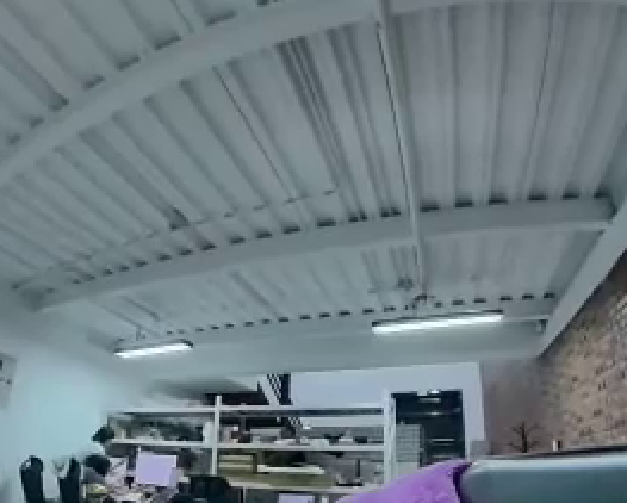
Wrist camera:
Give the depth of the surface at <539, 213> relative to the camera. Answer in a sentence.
Measured from the camera, the surface at <539, 213> is 103.0 in away.
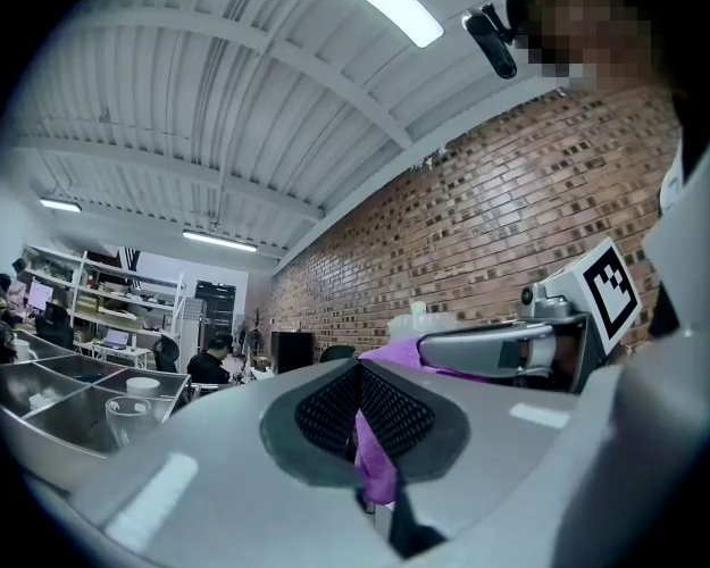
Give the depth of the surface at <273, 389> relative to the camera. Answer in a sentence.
Measured from the camera, the surface at <273, 389> is 2.6 in away.
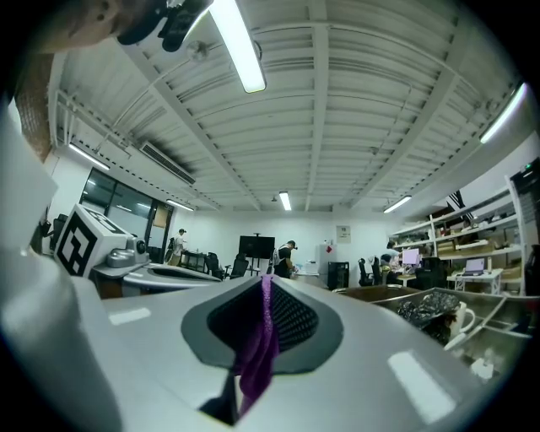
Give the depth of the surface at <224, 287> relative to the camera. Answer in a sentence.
Measured from the camera, the surface at <224, 287> is 3.1 in away.
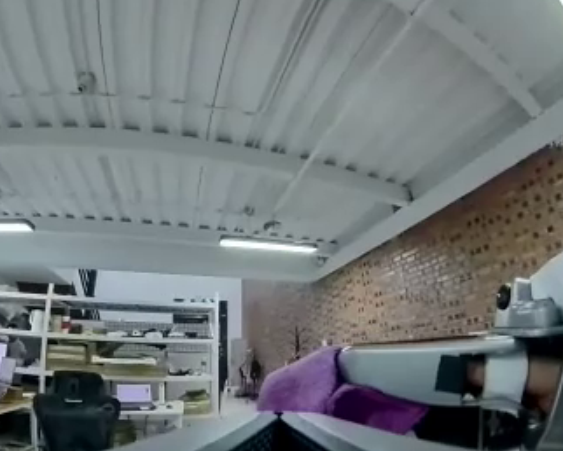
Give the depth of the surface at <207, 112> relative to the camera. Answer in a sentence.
Measured from the camera, the surface at <207, 112> is 86.2 in away.
